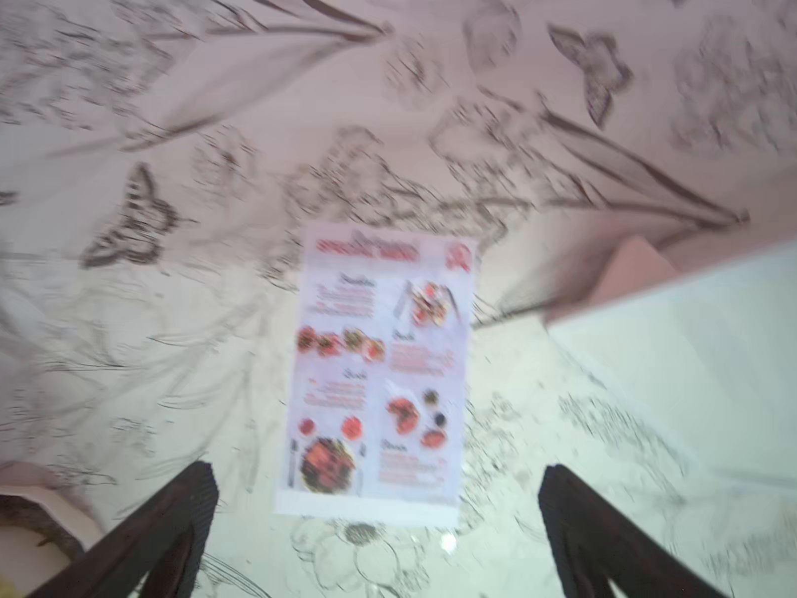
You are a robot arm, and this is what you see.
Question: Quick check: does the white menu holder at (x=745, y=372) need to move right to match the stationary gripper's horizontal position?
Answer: no

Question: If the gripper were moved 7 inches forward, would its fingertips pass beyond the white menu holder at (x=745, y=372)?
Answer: yes

